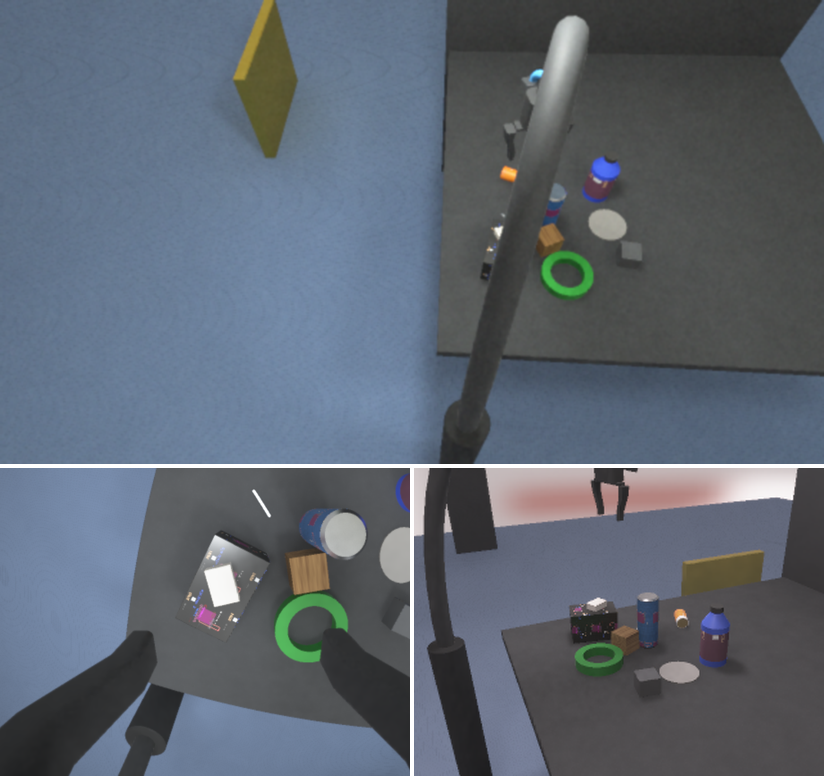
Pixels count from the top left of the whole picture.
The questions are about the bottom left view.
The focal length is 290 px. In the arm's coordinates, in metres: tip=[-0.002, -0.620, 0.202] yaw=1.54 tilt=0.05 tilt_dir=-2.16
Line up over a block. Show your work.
Block: at (222, 584)
Spot straight below the gripper: (245, 555)
Gap right in the image ≈ -0.027 m
Gap up in the image ≈ -0.032 m
Image right, in the arm's axes = (cos(yaw), sin(yaw)) = (cos(1.54), sin(1.54)) = (0.031, 1.000)
Image up, in the arm's axes = (-sin(yaw), cos(yaw)) = (-1.000, 0.031)
Move = gap right × image right + gap up × image up = -0.027 × (0.031, 1.000) + (-0.032) × (-1.000, 0.031) = (0.031, -0.028) m
Goal = tip + move = (-0.002, -0.620) + (0.031, -0.028) = (0.029, -0.648) m
Distance to move = √(0.031² + (-0.028)²) = 0.042 m
Lined up to begin with (within 0.02 m)? 0.042 ≥ 0.02, so no
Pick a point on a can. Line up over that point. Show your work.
Can: at (335, 532)
Spot straight below the gripper: (245, 555)
Gap right in the image ≈ 0.090 m
Gap up in the image ≈ 0.034 m
Image right, in the arm's axes = (cos(yaw), sin(yaw)) = (cos(1.54), sin(1.54)) = (0.031, 1.000)
Image up, in the arm's axes = (-sin(yaw), cos(yaw)) = (-1.000, 0.031)
Move = gap right × image right + gap up × image up = 0.090 × (0.031, 1.000) + 0.034 × (-1.000, 0.031) = (-0.031, 0.091) m
Goal = tip + move = (-0.002, -0.620) + (-0.031, 0.091) = (-0.033, -0.529) m
Distance to move = √((-0.031)² + 0.091²) = 0.096 m
Lined up to begin with (within 0.02 m)? 0.096 ≥ 0.02, so no
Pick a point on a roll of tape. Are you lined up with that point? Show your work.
Roll of tape: at (292, 608)
Spot straight below the gripper: (245, 555)
Gap right in the image ≈ 0.067 m
Gap up in the image ≈ -0.085 m
Image right, in the arm's axes = (cos(yaw), sin(yaw)) = (cos(1.54), sin(1.54)) = (0.031, 1.000)
Image up, in the arm's axes = (-sin(yaw), cos(yaw)) = (-1.000, 0.031)
Move = gap right × image right + gap up × image up = 0.067 × (0.031, 1.000) + (-0.085) × (-1.000, 0.031) = (0.087, 0.064) m
Goal = tip + move = (-0.002, -0.620) + (0.087, 0.064) = (0.085, -0.556) m
Distance to move = √(0.087² + 0.064²) = 0.108 m
Lined up (within 0.02 m)? 0.108 ≥ 0.02, so no
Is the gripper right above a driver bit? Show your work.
Driver bit: at (262, 503)
Spot straight below the gripper: (245, 555)
Gap right in the image ≈ 0.022 m
Gap up in the image ≈ 0.064 m
Image right, in the arm's axes = (cos(yaw), sin(yaw)) = (cos(1.54), sin(1.54)) = (0.031, 1.000)
Image up, in the arm's axes = (-sin(yaw), cos(yaw)) = (-1.000, 0.031)
Move = gap right × image right + gap up × image up = 0.022 × (0.031, 1.000) + 0.064 × (-1.000, 0.031) = (-0.063, 0.024) m
Goal = tip + move = (-0.002, -0.620) + (-0.063, 0.024) = (-0.065, -0.596) m
Distance to move = √((-0.063)² + 0.024²) = 0.067 m
Lined up (within 0.02 m)? 0.067 ≥ 0.02, so no
